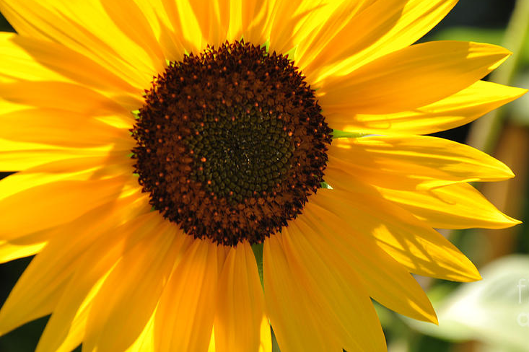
The yellow petal seen at (432, 112) lies at roughly 29.1 cm from the camera.
The dark brown disc florets lies at roughly 30.8 cm from the camera.
The spot at pixel (148, 221) lies at roughly 30.9 cm from the camera.
The spot at pixel (226, 270) lies at roughly 31.5 cm from the camera.
